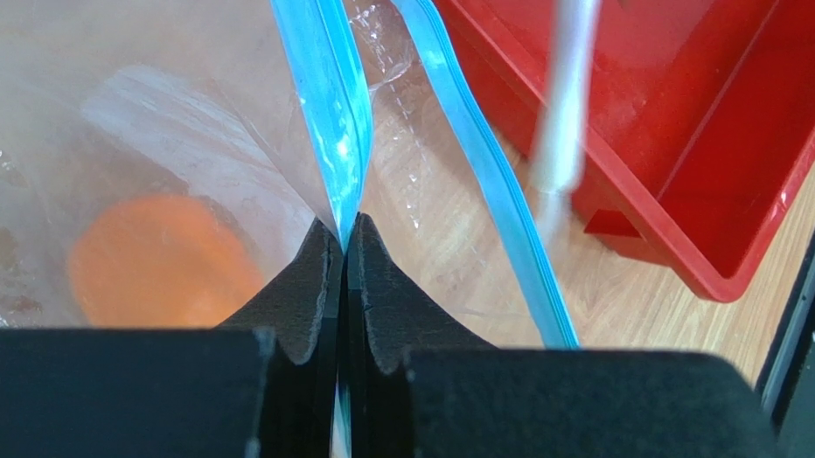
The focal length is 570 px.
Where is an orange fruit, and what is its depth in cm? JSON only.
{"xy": [163, 273], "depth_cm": 28.0}
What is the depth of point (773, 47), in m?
0.424
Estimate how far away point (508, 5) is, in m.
0.357
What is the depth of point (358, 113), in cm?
11.6
